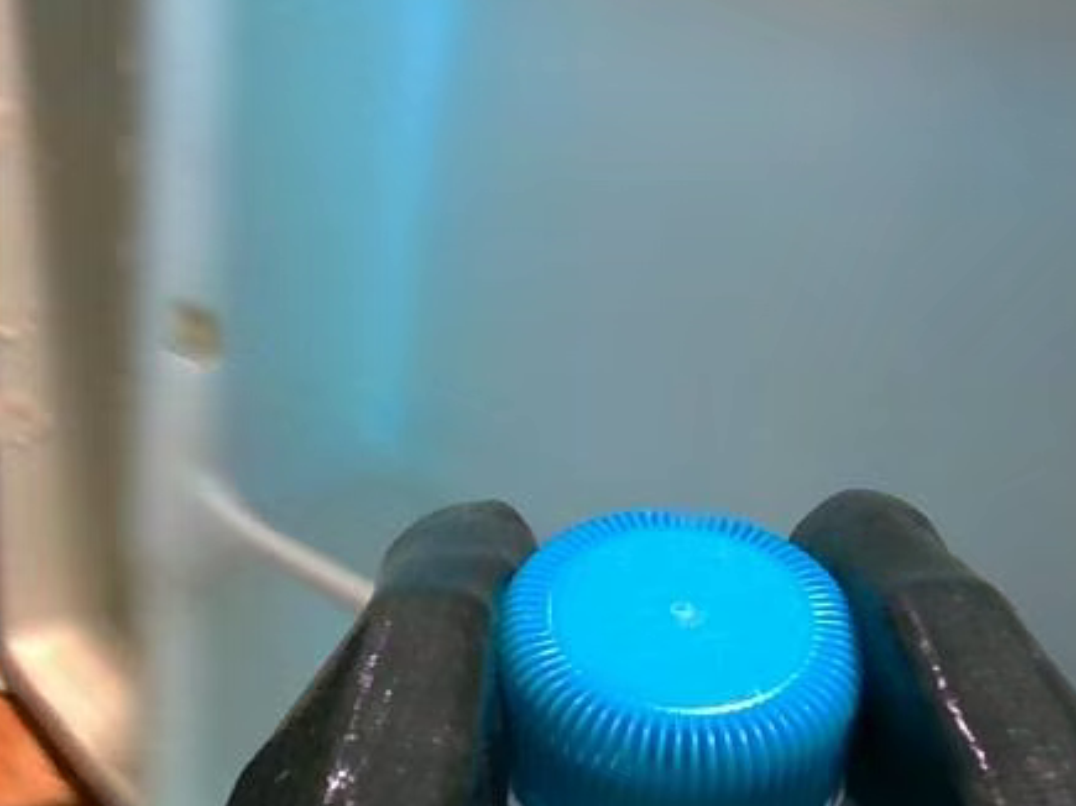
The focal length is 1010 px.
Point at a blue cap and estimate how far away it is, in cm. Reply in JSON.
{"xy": [681, 683], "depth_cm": 7.2}
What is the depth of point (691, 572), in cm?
8.2
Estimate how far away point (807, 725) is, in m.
0.072
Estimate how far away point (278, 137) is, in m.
0.256
